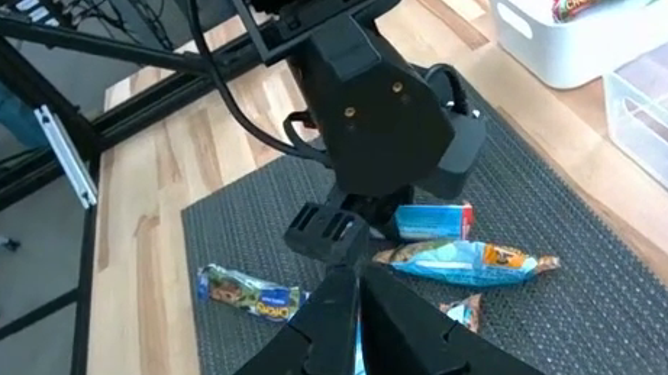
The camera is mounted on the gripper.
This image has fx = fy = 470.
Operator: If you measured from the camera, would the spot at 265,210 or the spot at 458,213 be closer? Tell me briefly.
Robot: The spot at 458,213 is the nearer one.
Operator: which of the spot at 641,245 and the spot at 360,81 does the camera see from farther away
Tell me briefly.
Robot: The spot at 641,245, it's more distant.
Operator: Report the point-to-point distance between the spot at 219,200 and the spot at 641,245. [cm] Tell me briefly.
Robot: Just about 41.0cm.
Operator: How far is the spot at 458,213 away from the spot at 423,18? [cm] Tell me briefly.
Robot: It's about 33.3cm.
